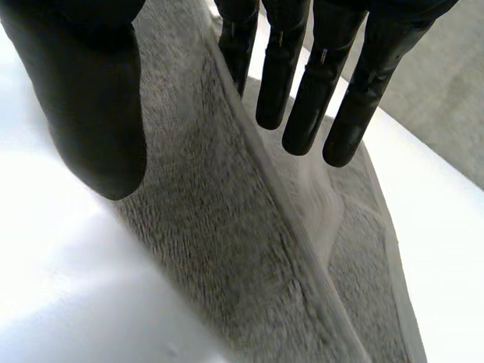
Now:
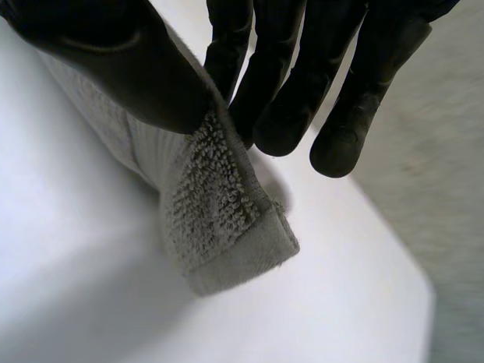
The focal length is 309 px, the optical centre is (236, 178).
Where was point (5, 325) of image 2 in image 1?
out of view
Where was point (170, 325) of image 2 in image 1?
out of view
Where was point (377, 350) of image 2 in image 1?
out of view
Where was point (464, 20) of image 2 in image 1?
out of view
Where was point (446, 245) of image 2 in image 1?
out of view
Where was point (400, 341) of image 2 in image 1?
out of view
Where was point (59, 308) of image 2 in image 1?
out of view
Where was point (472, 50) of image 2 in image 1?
out of view
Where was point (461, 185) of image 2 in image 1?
out of view
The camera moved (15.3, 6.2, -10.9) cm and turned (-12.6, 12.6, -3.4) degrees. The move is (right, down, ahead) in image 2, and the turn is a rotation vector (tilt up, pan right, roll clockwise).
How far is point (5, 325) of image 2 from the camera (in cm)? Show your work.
In image 1: out of view, so can't triangulate
Depth by eye: about 19.4 cm
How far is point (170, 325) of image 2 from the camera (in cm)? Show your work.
In image 1: out of view, so can't triangulate
Depth by eye: about 26.0 cm
